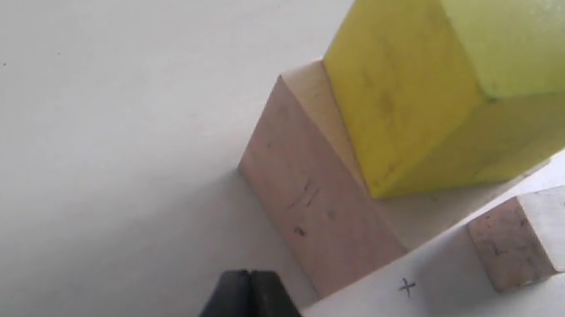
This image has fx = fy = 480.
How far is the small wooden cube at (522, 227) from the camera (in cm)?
21.8
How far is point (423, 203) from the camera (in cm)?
16.8
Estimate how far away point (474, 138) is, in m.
0.133
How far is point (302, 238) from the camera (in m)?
0.219
